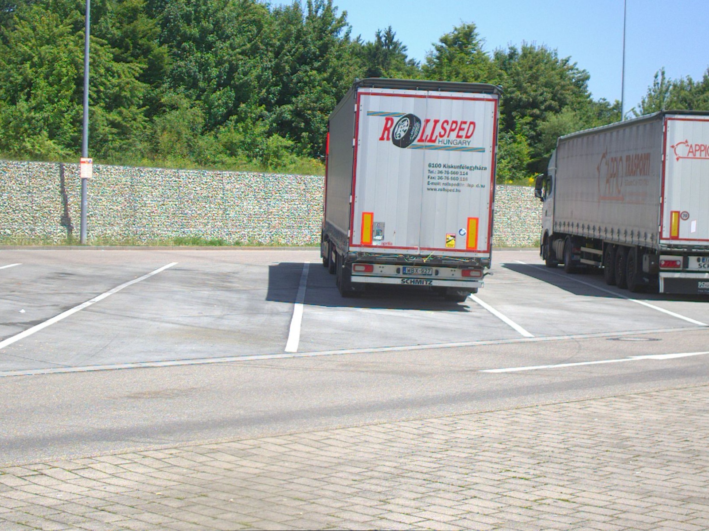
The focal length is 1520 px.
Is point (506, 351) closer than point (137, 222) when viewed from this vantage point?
Yes

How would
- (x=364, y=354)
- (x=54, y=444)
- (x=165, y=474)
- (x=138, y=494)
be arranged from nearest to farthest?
(x=138, y=494)
(x=165, y=474)
(x=54, y=444)
(x=364, y=354)

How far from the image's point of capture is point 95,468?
334 inches

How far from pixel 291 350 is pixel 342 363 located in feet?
5.84

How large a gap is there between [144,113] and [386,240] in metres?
27.3

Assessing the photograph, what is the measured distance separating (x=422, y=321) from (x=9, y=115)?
27764mm

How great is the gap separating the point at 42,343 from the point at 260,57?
131ft

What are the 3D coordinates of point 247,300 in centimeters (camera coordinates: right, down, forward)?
(-190, 63, 2696)

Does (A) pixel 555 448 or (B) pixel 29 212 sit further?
(B) pixel 29 212

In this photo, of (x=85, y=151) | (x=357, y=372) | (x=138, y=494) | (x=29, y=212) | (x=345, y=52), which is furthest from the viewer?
(x=345, y=52)

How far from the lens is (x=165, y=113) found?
2202 inches

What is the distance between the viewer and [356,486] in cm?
822

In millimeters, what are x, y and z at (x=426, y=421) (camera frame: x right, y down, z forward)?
(509, 1103, 10777)

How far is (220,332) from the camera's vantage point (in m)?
21.0

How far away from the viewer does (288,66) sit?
59.4 meters

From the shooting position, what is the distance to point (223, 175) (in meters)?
52.7

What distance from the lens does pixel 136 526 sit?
702 cm

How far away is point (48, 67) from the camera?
51595 mm

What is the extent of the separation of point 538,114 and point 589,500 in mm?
64347

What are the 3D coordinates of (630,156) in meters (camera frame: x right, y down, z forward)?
(6.65, -2.61, 36.70)

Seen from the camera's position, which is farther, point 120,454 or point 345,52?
point 345,52

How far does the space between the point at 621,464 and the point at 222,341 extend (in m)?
11.1

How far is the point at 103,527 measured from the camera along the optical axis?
7.00 metres
